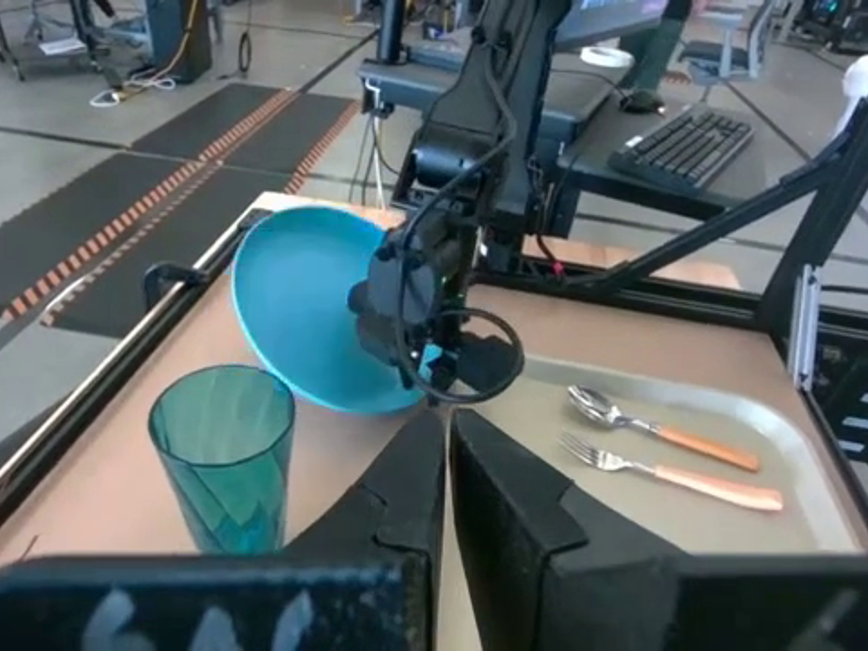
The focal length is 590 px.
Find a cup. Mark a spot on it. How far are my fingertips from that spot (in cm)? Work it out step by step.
Where the fingertips would meet: pixel (448, 434), depth ≈ 11.0 cm
Cup: pixel (221, 416), depth ≈ 42.2 cm
Ahead = object depth - fingertip depth = 42.2 - 11.0 = 31.2 cm
Right of the fingertips ≈ -13.4 cm
Down from the fingertips ≈ 4.2 cm
Distance = sqrt(ahead^2 + right^2 + down^2) = sqrt(31.2^2 + (-13.4)^2 + 4.2^2) = 34.2 cm
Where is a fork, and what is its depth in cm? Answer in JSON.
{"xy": [756, 498], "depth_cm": 56.1}
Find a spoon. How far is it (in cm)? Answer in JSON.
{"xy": [599, 409], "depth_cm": 63.9}
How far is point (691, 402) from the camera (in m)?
0.668
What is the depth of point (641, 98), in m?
1.433
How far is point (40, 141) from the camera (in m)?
3.579
